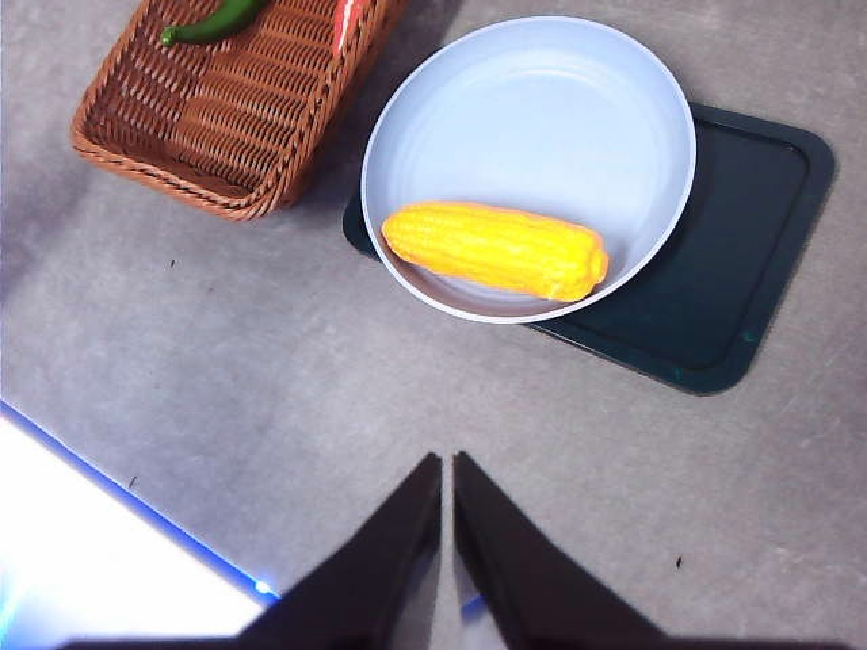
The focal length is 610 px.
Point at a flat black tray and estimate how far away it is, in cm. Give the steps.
Pixel: (730, 257)
Endpoints: (630, 367), (743, 115)
Size in the image = sqrt((743 - 630)^2 + (367 - 115)^2) = 276 px
True size ≈ 16.4 cm
Distance from the camera = focal length * true size / size in the image = 610 * 16.4 / 276 = 36.2 cm
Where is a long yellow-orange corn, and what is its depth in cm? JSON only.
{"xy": [493, 249], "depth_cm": 33.2}
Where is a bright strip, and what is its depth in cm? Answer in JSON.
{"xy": [80, 530], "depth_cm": 41.7}
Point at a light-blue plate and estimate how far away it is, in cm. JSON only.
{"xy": [543, 109], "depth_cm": 39.7}
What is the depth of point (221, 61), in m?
0.48
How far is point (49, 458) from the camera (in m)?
0.44
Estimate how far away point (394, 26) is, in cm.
43.0
